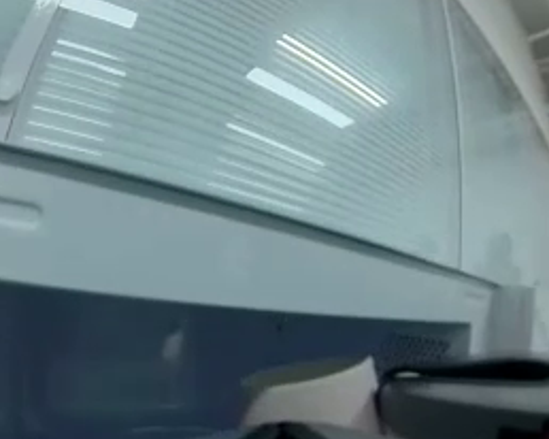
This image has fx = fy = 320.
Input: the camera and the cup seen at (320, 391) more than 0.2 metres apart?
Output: nope
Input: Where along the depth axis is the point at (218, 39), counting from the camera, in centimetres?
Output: 56.1 centimetres
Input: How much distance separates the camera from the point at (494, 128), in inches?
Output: 56.5 inches
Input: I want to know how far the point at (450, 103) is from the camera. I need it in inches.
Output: 44.1 inches
